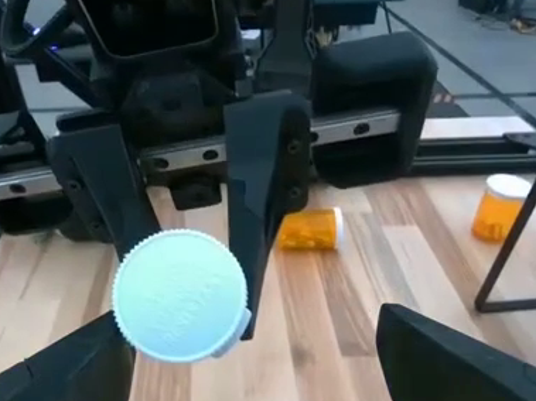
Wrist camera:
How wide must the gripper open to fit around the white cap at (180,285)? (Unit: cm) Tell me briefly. I'd estimate 2.7 cm.
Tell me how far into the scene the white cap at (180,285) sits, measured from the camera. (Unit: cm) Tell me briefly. The white cap at (180,285) sits about 9.0 cm away.
